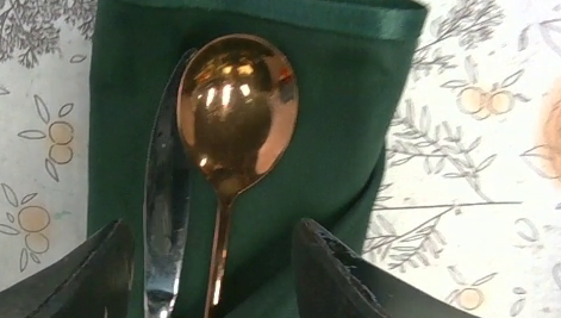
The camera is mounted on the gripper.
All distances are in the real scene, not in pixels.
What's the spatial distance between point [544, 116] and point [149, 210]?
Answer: 0.146 metres or so.
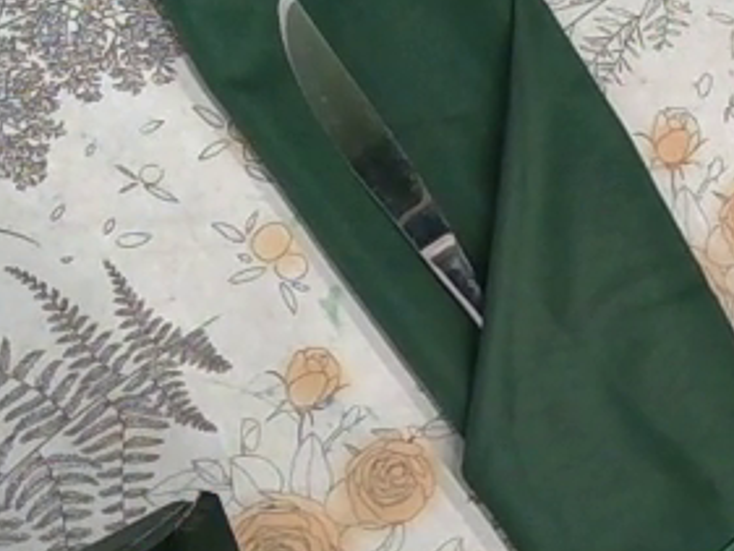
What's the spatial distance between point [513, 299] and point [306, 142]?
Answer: 0.080 metres or so.
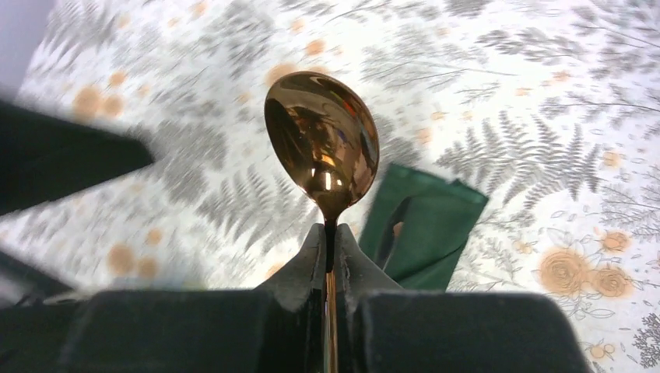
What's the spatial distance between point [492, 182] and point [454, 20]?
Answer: 0.184 metres or so.
